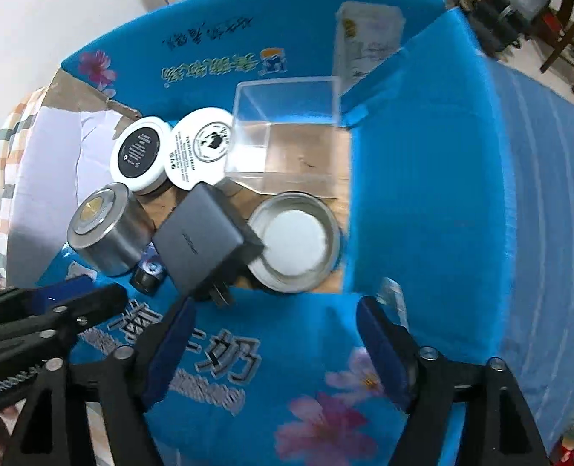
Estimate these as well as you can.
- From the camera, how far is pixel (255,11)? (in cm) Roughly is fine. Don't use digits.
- twelve centimetres
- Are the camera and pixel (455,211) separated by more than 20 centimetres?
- no
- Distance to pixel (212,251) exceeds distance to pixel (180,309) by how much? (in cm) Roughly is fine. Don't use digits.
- five centimetres
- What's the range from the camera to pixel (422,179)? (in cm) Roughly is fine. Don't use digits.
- twelve centimetres
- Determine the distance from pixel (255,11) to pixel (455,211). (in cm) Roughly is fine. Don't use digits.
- sixteen centimetres
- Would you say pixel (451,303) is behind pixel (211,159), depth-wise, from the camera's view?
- no
